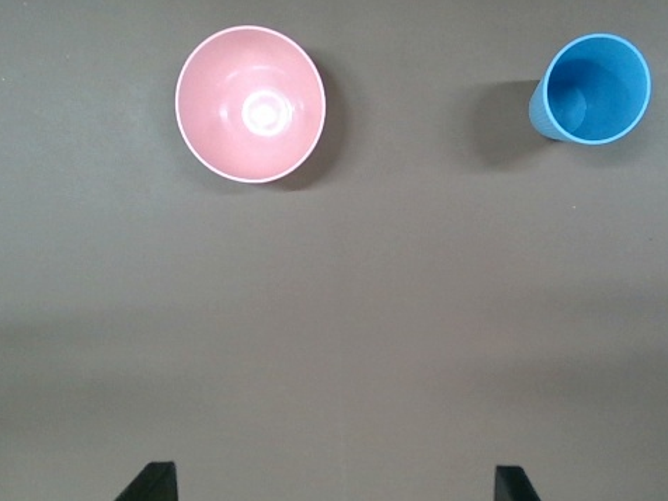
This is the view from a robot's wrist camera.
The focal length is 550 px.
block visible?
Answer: No
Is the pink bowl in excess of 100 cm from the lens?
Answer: No
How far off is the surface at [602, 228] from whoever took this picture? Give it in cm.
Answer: About 52 cm
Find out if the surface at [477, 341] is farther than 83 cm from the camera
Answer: No
